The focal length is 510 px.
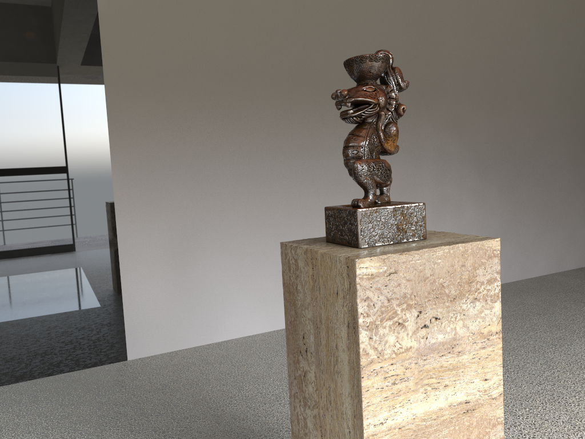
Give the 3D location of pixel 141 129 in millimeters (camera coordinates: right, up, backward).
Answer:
(-706, 398, -2377)

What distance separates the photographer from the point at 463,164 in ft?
10.8

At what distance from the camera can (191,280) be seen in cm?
252

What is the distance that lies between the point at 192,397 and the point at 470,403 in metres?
1.29

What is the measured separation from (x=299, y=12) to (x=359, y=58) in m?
1.93

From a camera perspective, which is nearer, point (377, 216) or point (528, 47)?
point (377, 216)

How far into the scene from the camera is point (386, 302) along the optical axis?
0.85 metres

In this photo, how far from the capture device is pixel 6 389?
2136 millimetres

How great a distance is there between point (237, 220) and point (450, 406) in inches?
71.3

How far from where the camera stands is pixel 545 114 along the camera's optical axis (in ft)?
11.8

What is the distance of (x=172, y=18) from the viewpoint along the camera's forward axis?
2414 millimetres

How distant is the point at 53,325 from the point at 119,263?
38 cm

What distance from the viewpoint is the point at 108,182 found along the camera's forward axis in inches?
91.5

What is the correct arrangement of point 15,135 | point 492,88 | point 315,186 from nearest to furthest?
1. point 15,135
2. point 315,186
3. point 492,88

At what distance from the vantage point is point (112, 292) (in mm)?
2354

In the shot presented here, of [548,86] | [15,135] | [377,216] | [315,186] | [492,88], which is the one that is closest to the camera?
[377,216]

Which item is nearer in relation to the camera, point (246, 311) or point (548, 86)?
point (246, 311)

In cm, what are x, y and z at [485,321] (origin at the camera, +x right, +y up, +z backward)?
(36, -20, -95)

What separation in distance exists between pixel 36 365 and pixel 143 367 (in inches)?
17.8

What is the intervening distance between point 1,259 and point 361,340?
1.88 m

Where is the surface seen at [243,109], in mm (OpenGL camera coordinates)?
(-253, 537, -2595)

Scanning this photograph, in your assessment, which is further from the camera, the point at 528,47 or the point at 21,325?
the point at 528,47

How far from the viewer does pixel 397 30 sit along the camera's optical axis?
9.84 feet
